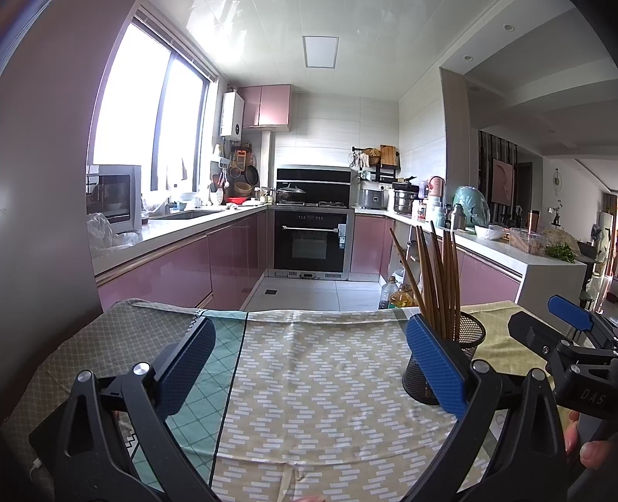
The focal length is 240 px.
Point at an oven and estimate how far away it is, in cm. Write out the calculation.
Pixel: (312, 238)
Endpoints: (274, 240), (351, 245)
Apparent span = sqrt((351 - 274)^2 + (245 - 240)^2) = 77 px
Real span ≈ 80.6 cm
Distance from the camera = focal length * real span / apparent span = 240 * 80.6 / 77 = 251.2 cm
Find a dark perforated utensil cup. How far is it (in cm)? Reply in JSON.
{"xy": [417, 387], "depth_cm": 22.9}
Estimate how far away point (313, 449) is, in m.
0.169
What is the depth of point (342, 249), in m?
2.468
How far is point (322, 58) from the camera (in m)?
1.698
